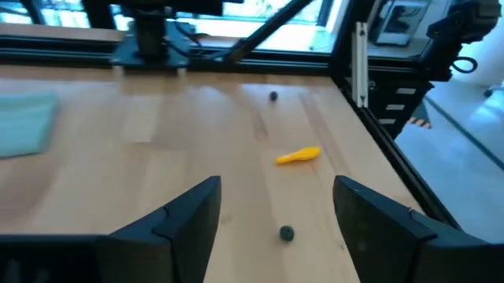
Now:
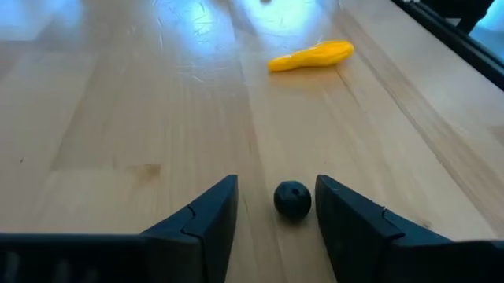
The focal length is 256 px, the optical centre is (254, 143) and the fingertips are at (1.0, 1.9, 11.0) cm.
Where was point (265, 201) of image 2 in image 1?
[274, 234]
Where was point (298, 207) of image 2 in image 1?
[289, 236]
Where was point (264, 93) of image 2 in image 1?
[274, 177]
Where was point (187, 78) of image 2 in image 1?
[236, 163]
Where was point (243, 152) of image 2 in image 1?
[265, 209]
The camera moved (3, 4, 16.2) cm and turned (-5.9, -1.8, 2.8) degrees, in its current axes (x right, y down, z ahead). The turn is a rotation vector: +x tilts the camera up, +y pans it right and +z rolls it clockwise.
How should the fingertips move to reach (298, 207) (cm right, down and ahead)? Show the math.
Same point in image 1: (289, 236)
Lens distortion: small
With the camera's turn undone = (289, 236) rotated by (5.9, 1.8, -2.8) degrees = (300, 206)
Parallax in x = 300 - 298 = 2 px, too small to triangulate
Depth by eye ≈ 10.0 cm
Right of the camera = (x - centre x) * depth / focal length = (298 - 254) * 10.0 / 256 = 1.7 cm
Down from the camera = (y - centre y) * depth / focal length = (207 - 143) * 10.0 / 256 = 2.5 cm
Offset = (right, down, depth) - fingertips = (1.7, 2.5, 10.0) - (1.0, 1.9, 11.0) = (0.7, 0.6, -1.0) cm
Between the fingers? yes
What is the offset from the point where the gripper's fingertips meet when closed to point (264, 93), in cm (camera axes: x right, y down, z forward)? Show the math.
Same point in image 1: (274, 177)
Lens distortion: small
With the camera's turn undone = (274, 177) rotated by (5.9, 1.8, -2.8) degrees = (283, 149)
Parallax in y = 149 - 93 = 56 px
Pixels from centre = 149 - 143 = 6 px
Depth = (focal length * move down - pixels from centre * move ahead) / parallax = (256 * 4 - 6 * 16.2) / 56 = (1024 - 97.2) / 56 = 926.8 / 56 = 16.6 cm
Right of the camera = (x - centre x) * depth / focal length = (264 - 254) * 16.6 / 256 = 0.6 cm
Down from the camera = (y - centre y) * depth / focal length = (93 - 143) * 16.6 / 256 = -3.2 cm
Offset = (right, down, depth) - fingertips = (0.6, -3.2, 16.6) - (1.0, 1.9, 11.0) = (-0.4, -5.1, 5.6) cm
Between the fingers? no
